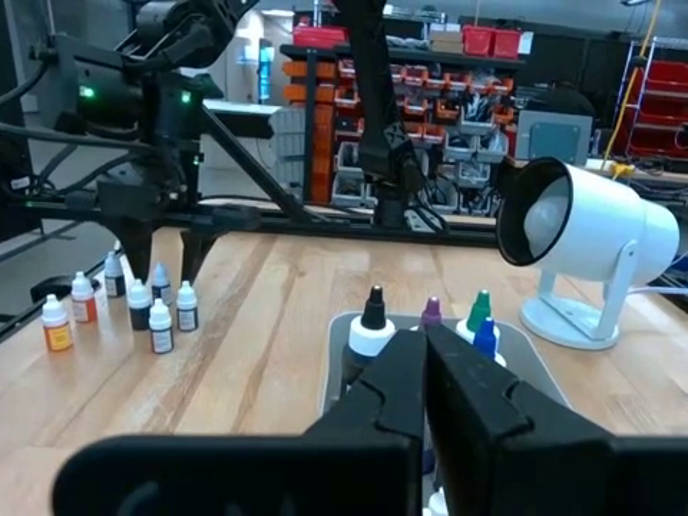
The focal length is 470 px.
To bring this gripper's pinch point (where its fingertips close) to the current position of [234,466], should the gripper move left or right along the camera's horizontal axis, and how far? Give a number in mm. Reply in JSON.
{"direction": "left", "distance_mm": 27}

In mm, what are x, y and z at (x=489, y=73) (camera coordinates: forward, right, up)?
(2155, 692, 875)

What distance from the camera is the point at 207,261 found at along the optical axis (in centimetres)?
62.2

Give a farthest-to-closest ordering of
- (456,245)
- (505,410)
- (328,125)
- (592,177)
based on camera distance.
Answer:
(328,125) → (456,245) → (592,177) → (505,410)

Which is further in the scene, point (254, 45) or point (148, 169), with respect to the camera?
point (254, 45)

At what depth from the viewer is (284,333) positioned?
0.461m

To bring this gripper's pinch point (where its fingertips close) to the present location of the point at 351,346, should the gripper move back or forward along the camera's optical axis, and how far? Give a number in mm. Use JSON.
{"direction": "forward", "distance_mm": 184}

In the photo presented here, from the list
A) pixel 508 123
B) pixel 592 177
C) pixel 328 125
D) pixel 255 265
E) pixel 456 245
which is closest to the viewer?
pixel 592 177

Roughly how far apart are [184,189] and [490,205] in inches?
83.97

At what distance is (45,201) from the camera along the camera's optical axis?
759 mm

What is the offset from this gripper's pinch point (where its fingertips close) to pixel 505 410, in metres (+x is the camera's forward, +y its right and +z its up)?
(-0.045, 0.004, -0.002)

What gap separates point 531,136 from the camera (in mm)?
2200

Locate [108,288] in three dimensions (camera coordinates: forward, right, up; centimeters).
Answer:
(51.2, -25.0, -3.3)

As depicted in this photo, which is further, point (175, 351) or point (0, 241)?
point (0, 241)

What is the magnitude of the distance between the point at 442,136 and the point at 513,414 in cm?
231.1

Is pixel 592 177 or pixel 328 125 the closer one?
pixel 592 177

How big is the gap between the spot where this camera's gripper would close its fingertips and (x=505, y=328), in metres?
0.243

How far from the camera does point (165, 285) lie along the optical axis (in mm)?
501

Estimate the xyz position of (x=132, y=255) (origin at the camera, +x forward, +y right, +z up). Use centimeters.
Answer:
(48.5, -21.3, 0.2)

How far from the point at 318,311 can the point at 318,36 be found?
89.27 inches

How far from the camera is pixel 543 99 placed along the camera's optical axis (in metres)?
2.275

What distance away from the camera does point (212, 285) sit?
1.817 ft

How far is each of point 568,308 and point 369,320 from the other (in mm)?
326

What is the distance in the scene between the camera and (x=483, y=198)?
2.346 m

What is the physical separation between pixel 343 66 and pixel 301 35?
36.1 centimetres

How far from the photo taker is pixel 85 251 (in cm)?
285.8

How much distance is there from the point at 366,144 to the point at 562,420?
65.9cm
